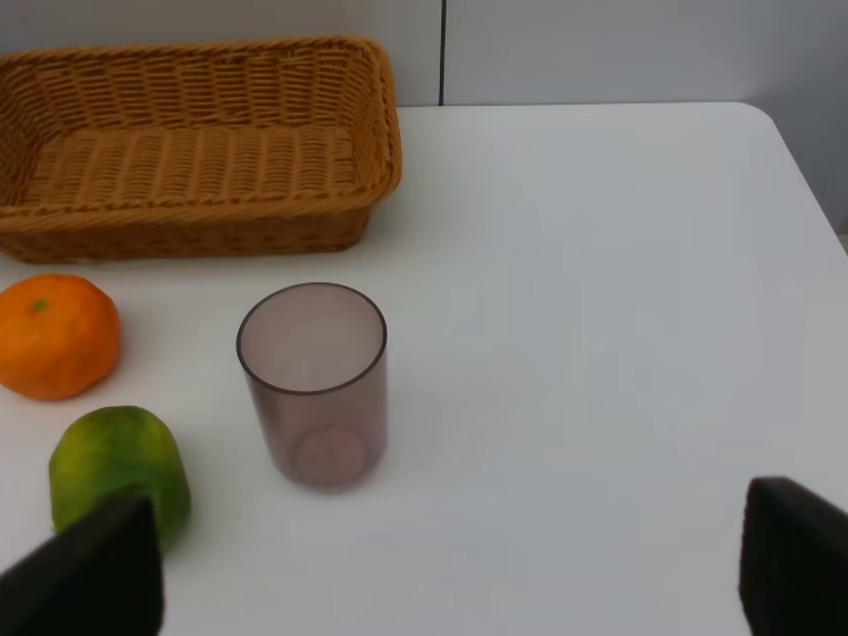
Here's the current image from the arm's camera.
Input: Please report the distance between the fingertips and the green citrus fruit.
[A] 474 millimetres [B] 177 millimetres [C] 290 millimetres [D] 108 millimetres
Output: C
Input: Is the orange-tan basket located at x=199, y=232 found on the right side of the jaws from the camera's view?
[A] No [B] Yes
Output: A
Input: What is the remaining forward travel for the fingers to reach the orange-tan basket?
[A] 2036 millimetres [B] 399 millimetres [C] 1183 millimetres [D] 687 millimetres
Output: B
